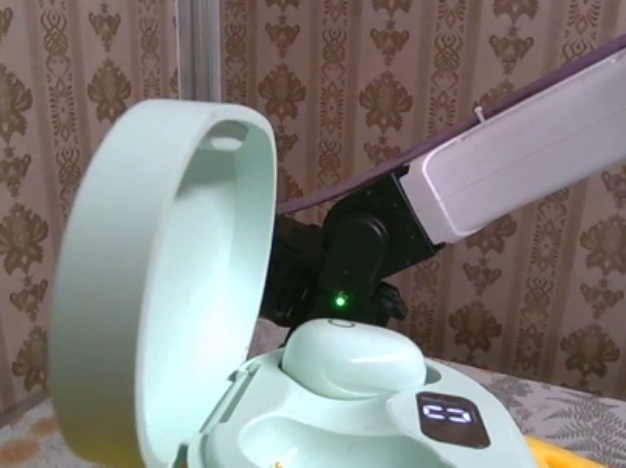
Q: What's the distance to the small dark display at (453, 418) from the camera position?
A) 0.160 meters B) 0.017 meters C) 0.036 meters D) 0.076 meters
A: D)
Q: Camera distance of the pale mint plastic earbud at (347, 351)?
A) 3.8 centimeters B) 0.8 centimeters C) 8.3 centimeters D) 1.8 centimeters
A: C)
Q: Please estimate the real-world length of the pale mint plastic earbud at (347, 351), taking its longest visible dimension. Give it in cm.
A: 2.0 centimeters
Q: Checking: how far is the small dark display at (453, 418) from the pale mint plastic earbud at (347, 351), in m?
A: 0.017 meters
